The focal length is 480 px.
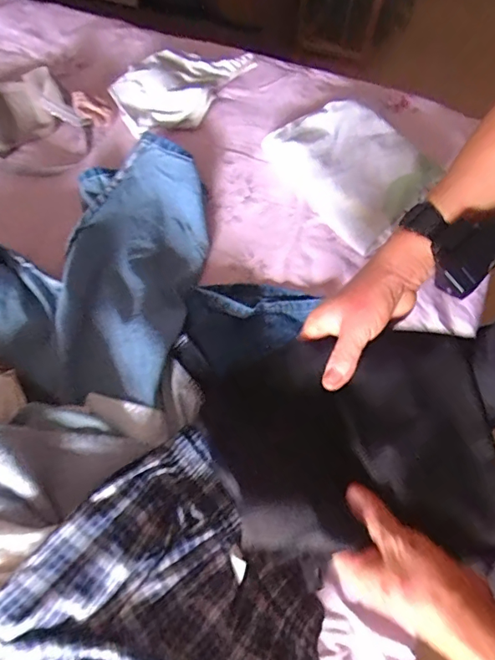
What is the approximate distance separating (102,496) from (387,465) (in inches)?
10.97

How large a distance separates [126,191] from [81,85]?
254mm

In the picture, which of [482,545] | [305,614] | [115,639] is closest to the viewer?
[482,545]

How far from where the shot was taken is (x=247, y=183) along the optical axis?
760 mm

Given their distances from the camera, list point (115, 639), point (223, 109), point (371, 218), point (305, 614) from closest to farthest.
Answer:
point (115, 639), point (305, 614), point (371, 218), point (223, 109)

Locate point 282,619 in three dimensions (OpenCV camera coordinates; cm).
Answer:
(3.6, 29.7, 49.4)

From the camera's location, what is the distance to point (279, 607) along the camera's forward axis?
499mm

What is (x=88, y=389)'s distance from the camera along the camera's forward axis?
574 mm

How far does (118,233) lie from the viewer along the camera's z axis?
70.3 centimetres

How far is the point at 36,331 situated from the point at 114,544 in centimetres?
28.8

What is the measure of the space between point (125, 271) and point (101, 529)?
0.339 metres

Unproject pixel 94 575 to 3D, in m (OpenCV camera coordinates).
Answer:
(-0.143, 0.230, 0.448)

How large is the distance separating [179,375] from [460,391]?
0.325 metres

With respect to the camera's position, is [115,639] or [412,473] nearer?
[412,473]

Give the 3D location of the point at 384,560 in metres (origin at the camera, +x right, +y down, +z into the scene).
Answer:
(0.093, 0.156, 0.326)

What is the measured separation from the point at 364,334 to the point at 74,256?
43.3cm

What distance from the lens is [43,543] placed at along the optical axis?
0.460m

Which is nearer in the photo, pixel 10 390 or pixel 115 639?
pixel 115 639

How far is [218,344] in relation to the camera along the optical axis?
635 mm

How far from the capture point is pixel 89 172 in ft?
2.373

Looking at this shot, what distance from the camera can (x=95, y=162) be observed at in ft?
2.569

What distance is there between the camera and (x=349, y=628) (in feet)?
1.832
